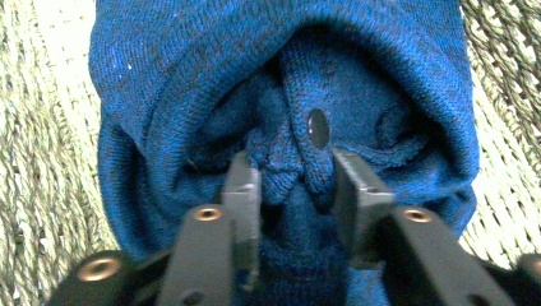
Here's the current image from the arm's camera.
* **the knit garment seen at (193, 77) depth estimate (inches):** 3.3
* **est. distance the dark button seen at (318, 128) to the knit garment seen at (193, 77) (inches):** 1.7
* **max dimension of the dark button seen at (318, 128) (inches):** 0.5
